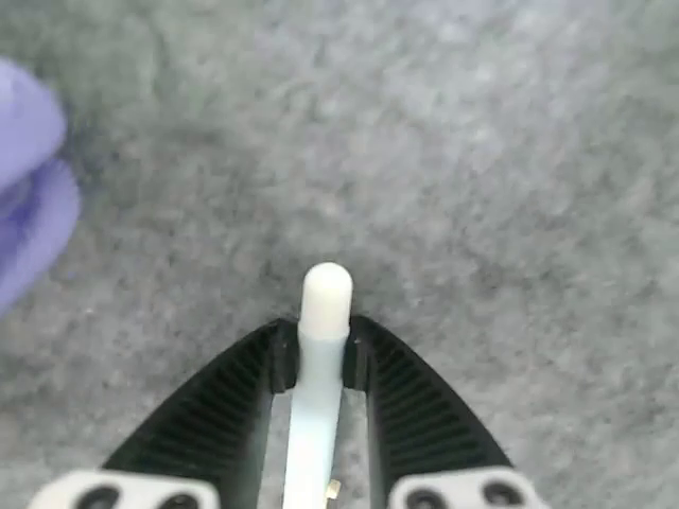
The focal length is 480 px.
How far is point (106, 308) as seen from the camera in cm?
11.4

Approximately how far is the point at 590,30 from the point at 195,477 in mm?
109

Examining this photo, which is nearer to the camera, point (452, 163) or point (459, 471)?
point (459, 471)

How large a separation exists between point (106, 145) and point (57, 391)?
0.219 ft

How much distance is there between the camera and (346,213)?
0.11 metres

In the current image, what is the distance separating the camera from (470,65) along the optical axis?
9.6 cm

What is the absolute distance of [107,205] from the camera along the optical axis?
0.346 ft

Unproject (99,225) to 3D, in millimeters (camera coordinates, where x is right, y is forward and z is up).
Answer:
(-56, 107, 7)

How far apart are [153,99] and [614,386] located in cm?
12.9

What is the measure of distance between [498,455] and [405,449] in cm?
1.6

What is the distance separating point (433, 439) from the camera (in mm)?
87

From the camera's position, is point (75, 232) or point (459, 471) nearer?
point (459, 471)

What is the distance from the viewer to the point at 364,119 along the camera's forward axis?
9.9cm

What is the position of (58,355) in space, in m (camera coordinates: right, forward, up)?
(-0.072, 0.119, -0.025)

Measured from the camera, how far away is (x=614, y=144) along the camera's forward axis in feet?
0.33

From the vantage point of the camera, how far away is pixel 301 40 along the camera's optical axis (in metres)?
0.09

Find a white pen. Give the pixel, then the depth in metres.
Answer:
(326, 292), 0.111 metres

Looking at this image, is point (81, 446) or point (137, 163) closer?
point (137, 163)
